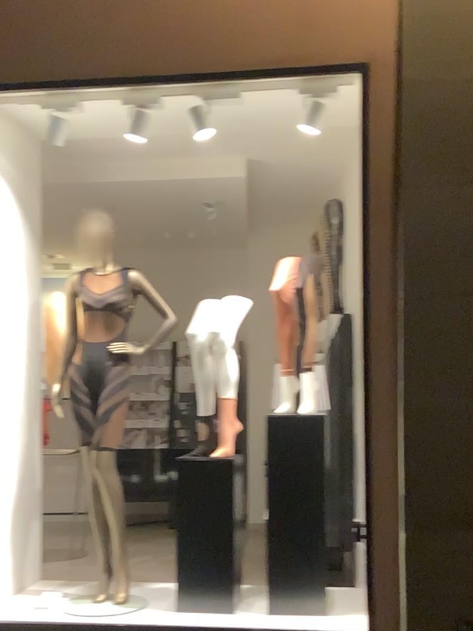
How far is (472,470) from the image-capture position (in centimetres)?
338

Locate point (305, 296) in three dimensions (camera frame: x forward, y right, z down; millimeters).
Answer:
(4097, 329, -93)

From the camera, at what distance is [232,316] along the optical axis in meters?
4.14

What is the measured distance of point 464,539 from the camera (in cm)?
335

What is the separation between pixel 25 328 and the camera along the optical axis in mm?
4509

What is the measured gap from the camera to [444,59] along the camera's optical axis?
11.9 feet

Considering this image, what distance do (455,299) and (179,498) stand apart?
1524 mm

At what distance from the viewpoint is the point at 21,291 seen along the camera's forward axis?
446 cm

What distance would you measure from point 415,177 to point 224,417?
1.39 meters

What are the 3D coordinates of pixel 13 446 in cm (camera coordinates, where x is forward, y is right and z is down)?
(426, -111, 65)

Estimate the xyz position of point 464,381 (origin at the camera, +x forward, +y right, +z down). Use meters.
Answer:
(3.43, 0.91, 0.26)

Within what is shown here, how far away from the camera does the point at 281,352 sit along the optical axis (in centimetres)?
411

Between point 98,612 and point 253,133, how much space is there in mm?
2518

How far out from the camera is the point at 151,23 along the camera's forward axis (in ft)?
12.7

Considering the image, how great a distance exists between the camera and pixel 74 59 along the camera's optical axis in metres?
3.91

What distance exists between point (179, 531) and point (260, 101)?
1.99m
